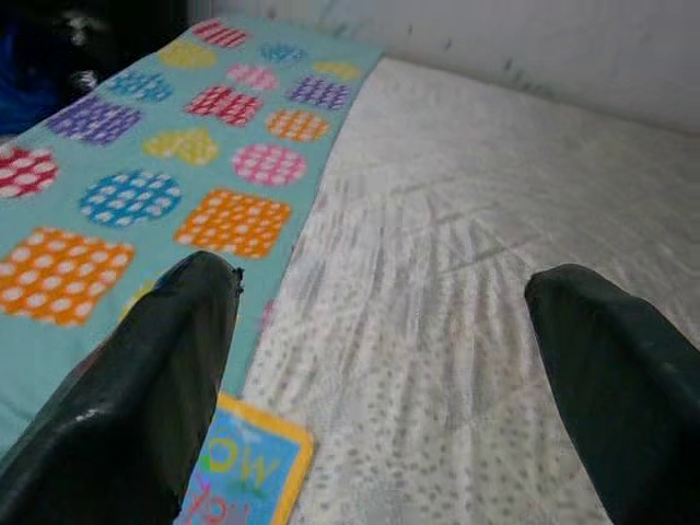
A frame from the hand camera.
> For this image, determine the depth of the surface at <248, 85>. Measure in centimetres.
About 97.7 centimetres.
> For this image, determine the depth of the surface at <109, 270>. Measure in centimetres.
About 54.6 centimetres.
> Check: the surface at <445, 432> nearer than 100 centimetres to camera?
Yep.
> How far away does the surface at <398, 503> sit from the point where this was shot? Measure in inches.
About 16.1 inches.
